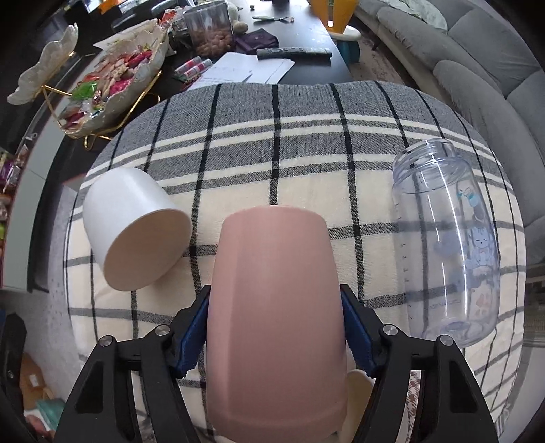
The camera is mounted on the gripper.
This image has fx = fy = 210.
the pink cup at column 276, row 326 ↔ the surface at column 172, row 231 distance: 8.6 cm
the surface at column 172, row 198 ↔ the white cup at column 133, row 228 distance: 7.6 cm
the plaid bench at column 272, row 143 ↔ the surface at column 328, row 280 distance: 12.2 cm
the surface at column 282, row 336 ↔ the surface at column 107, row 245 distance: 9.2 cm
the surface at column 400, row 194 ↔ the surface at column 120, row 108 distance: 40.2 cm
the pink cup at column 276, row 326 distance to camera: 7.2 cm
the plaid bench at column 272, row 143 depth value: 16.2 cm
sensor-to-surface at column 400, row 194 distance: 11.9 cm
